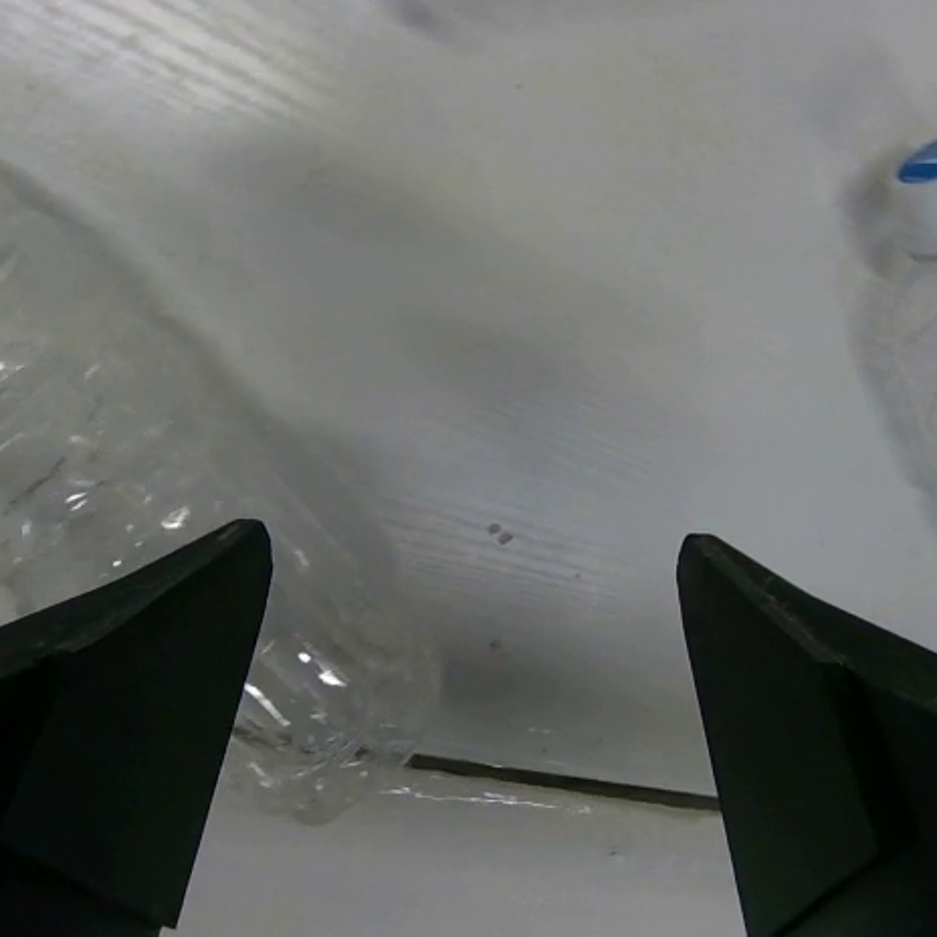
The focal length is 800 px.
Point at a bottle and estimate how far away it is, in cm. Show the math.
Location: (49, 437)
Endpoints: (5, 585), (192, 344)
Size in pixels = sqrt((192 - 5)^2 + (585 - 344)^2) = 305 px
Actual size: about 8.1 cm
Depth = focal length * actual size / size in pixels = 800 * 8.1 / 305 = 21.2 cm
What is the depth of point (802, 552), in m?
0.28
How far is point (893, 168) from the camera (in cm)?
24.2
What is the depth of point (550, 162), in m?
0.21
